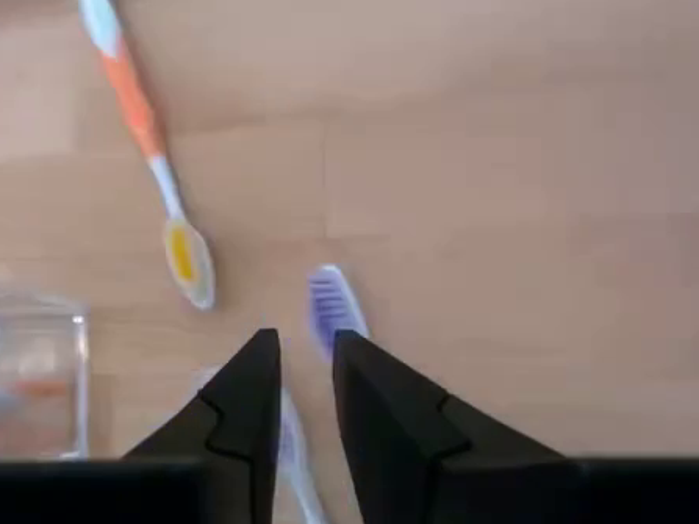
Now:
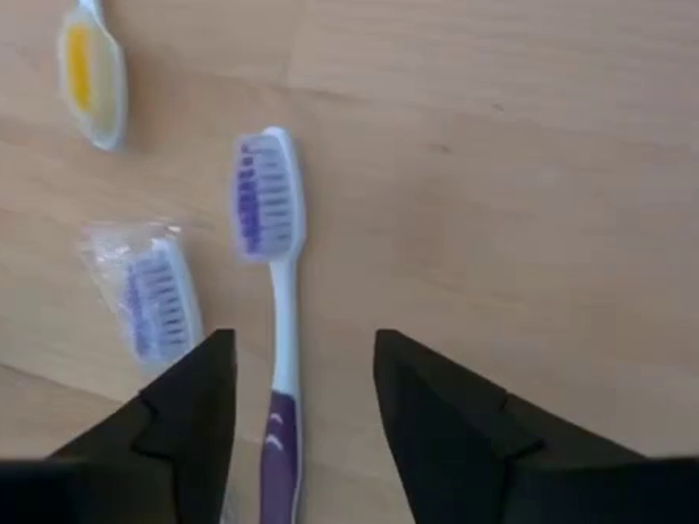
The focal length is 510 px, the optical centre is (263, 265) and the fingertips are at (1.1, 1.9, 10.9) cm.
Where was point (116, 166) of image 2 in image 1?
[213, 321]
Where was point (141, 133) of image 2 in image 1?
[227, 292]
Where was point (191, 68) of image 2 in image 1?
[256, 239]
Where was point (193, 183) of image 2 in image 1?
[274, 320]
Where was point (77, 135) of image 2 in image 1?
[181, 305]
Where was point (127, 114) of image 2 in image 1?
[215, 282]
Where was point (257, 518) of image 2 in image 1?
out of view
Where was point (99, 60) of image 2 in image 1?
[192, 247]
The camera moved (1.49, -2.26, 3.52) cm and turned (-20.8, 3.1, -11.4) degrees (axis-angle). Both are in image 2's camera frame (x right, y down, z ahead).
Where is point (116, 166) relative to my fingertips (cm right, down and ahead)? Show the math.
In image 1: (213, 321)
Lens distortion: small
Without the rotation = (213, 321) rotated by (20.8, -3.1, 11.4) degrees = (191, 119)
Shift in x = 191 − 116 = 75 px
Pixels from centre = 191 − 263 = -72 px
Depth = (focal length × move right − pixels from centre × move ahead) / shift = (510 × 1.49 − (-72) × 3.52) / 75 = (759.9 − (-253.44)) / 75 = 1013.34 / 75 = 13.5 cm
Right of the camera = (x − centre x) × depth / focal length = (116 − 263) × 13.5 / 510 = -3.9 cm
Down from the camera = (y − centre y) × depth / focal length = (166 − 265) × 13.5 / 510 = -2.6 cm
From the fingertips = (right, down, depth) − fingertips = (-3.9, -2.6, 13.5) − (1.1, 1.9, 10.9) = (-5.0, -4.5, 2.6) cm
Is that point where the fingertips would close? no
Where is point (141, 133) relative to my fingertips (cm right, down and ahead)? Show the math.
In image 1: (227, 292)
Lens distortion: small
Without the rotation = (227, 292) rotated by (20.8, -3.1, 11.4) degrees = (211, 91)
Shift in x = 211 − 141 = 70 px
Pixels from centre = 211 − 263 = -52 px
Depth = (focal length × move right − pixels from centre × move ahead) / shift = (510 × 1.49 − (-52) × 3.52) / 70 = (759.9 − (-183.04)) / 70 = 942.94 / 70 = 13.5 cm
Right of the camera = (x − centre x) × depth / focal length = (141 − 263) × 13.5 / 510 = -3.2 cm
Down from the camera = (y − centre y) × depth / focal length = (133 − 265) × 13.5 / 510 = -3.5 cm
From the fingertips = (right, down, depth) − fingertips = (-3.2, -3.5, 13.5) − (1.1, 1.9, 10.9) = (-4.3, -5.4, 2.6) cm
Is that point where the fingertips would close? no
